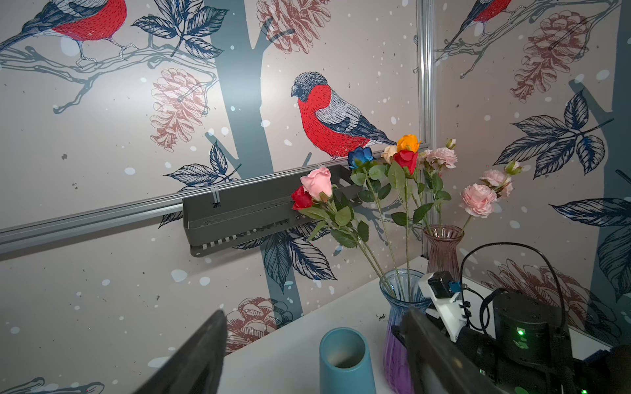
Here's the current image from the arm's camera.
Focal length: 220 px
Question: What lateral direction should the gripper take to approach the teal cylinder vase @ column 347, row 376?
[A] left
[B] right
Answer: B

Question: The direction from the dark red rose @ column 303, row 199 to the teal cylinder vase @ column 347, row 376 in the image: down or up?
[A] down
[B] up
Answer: A

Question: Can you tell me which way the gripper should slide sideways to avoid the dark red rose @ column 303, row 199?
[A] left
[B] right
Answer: B

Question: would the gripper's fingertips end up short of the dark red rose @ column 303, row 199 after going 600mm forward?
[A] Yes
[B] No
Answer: B

